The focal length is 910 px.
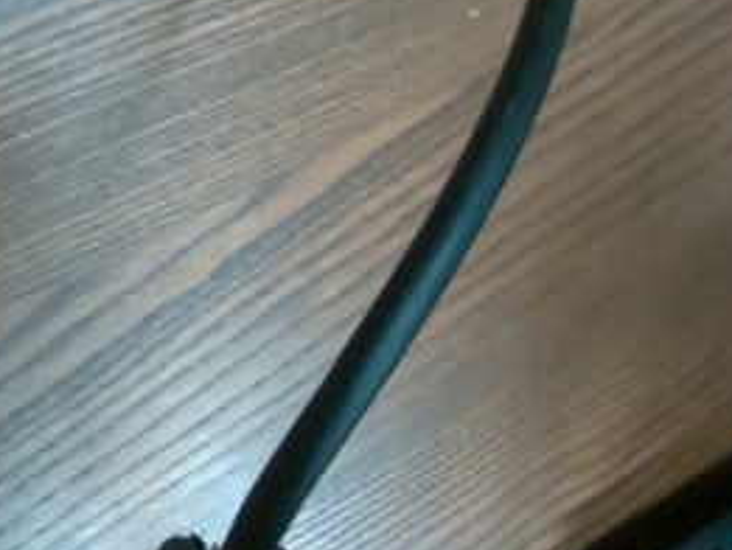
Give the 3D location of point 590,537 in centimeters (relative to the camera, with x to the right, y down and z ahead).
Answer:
(9.2, 11.0, 40.0)

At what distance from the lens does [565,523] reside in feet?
1.287

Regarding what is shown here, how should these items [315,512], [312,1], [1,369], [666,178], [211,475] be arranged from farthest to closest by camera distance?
[666,178] > [315,512] > [211,475] > [312,1] > [1,369]

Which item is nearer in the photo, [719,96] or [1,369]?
[1,369]

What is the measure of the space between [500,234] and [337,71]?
0.293ft

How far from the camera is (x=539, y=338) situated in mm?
365

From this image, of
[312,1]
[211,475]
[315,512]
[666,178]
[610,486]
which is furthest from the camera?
[610,486]

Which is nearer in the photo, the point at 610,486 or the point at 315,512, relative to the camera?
the point at 315,512

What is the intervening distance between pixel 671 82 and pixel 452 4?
0.101m

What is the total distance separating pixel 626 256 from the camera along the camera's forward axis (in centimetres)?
37.5

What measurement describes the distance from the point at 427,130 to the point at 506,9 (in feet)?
0.166

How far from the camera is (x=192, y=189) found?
0.289 meters

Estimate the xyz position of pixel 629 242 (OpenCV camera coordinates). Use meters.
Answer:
(0.101, -0.013, 0.373)

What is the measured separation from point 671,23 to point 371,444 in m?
0.194

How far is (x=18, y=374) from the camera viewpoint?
0.277m

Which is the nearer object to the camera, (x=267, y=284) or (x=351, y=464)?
(x=267, y=284)

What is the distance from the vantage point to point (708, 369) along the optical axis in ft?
1.334

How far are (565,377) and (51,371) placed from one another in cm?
20.0

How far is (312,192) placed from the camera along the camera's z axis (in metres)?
0.309

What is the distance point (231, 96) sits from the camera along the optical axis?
288 mm

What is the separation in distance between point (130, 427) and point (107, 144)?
0.310 feet

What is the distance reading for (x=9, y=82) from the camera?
0.842 ft

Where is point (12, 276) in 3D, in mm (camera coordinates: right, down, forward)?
(-109, 1, 269)
